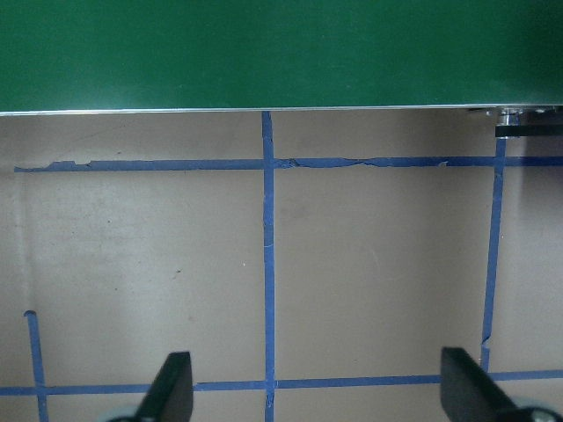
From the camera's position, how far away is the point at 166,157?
408 millimetres

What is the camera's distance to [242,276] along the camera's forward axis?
1.421 feet

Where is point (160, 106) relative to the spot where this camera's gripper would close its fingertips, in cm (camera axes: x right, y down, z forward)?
(-11.0, -14.1, 16.6)

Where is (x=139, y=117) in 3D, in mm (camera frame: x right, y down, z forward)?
(-140, -92, 400)

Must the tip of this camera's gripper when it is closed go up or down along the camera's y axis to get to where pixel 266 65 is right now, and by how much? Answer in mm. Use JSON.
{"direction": "up", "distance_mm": 174}

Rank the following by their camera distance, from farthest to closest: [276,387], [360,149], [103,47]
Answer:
[276,387]
[360,149]
[103,47]

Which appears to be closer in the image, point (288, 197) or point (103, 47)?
point (103, 47)

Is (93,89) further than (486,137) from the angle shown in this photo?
No

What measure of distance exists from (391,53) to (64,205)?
34.1cm

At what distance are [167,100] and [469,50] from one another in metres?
0.247

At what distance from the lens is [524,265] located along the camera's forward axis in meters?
0.444

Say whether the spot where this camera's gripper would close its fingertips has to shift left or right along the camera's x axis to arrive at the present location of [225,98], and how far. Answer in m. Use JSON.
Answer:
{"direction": "left", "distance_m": 0.058}

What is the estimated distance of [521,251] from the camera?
441 mm

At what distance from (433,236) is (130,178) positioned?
318mm

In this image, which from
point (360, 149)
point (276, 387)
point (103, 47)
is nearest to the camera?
point (103, 47)

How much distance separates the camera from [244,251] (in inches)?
16.87

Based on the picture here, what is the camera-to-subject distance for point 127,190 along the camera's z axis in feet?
1.351

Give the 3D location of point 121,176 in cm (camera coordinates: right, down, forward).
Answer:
(-16.1, -3.5, 40.9)

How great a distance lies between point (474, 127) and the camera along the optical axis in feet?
1.362

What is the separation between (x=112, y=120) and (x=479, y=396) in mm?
387

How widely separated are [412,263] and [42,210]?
0.385 m

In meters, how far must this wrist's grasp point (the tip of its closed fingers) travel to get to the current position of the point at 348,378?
0.332

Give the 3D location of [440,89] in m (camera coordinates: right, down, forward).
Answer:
(0.128, -0.099, 0.333)

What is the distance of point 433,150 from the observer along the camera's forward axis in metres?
0.418

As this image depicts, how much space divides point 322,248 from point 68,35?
296 mm

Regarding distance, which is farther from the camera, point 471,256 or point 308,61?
point 471,256

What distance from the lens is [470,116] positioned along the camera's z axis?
0.413 m
